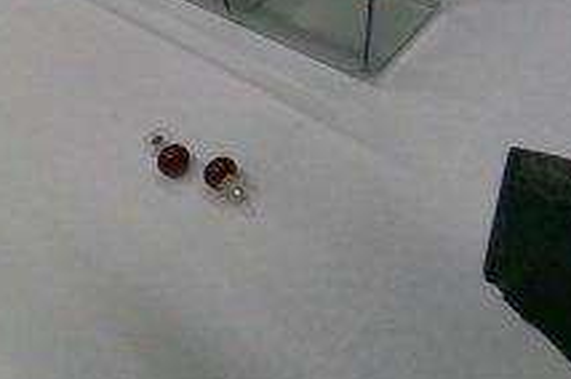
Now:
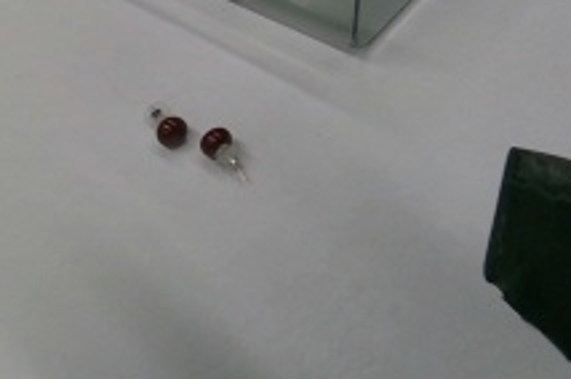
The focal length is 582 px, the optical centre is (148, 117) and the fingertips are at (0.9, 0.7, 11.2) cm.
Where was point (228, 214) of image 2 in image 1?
[232, 249]
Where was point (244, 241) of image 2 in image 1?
[248, 278]
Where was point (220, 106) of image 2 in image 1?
[223, 133]
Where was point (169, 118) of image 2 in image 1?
[171, 146]
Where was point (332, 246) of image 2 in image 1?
[341, 285]
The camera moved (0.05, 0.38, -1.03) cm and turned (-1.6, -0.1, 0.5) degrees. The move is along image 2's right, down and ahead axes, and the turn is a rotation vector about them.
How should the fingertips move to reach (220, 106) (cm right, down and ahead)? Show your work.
In image 1: (223, 133)
Lens distortion: small
Corrected for the turn = (223, 133) rotated by (1.6, 0.1, -0.5) degrees = (224, 116)
Disparity in y = 116 − 106 = 10 px
Pixels from centre = 116 − 117 = -1 px
Depth = (focal length × move down − pixels from centre × move ahead) ÷ disparity = (582 × 0.38 − (-1) × (-1.03)) ÷ 10 = (221.16 − 1.03) ÷ 10 = 220.13 ÷ 10 = 22.0 cm
Right of the camera = (x − centre x) × depth ÷ focal length = (220 − 148) × 22.0 ÷ 582 = 2.7 cm
Down from the camera = (y − centre y) × depth ÷ focal length = (106 − 117) × 22.0 ÷ 582 = -0.4 cm
Offset = (right, down, depth) − fingertips = (2.7, -0.4, 22.0) − (0.9, 0.7, 11.2) = (1.8, -1.1, 10.8) cm
Is that point where the fingertips would close? no
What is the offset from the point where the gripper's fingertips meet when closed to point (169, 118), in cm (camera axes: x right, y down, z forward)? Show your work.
In image 1: (171, 146)
Lens distortion: small
Corrected for the turn = (171, 146) rotated by (1.6, 0.1, -0.5) degrees = (172, 130)
Disparity in y = 130 − 118 = 12 px
Pixels from centre = 130 − 117 = 13 px
Depth = (focal length × move down − pixels from centre × move ahead) ÷ disparity = (582 × 0.38 − 13 × (-1.03)) ÷ 12 = (221.16 − (-13.39)) ÷ 12 = 234.55 ÷ 12 = 19.5 cm
Right of the camera = (x − centre x) × depth ÷ focal length = (169 − 148) × 19.5 ÷ 582 = 0.7 cm
Down from the camera = (y − centre y) × depth ÷ focal length = (118 − 117) × 19.5 ÷ 582 = 0.0 cm
Offset = (right, down, depth) − fingertips = (0.7, 0.0, 19.5) − (0.9, 0.7, 11.2) = (-0.2, -0.7, 8.3) cm
Is that point where the fingertips would close? no
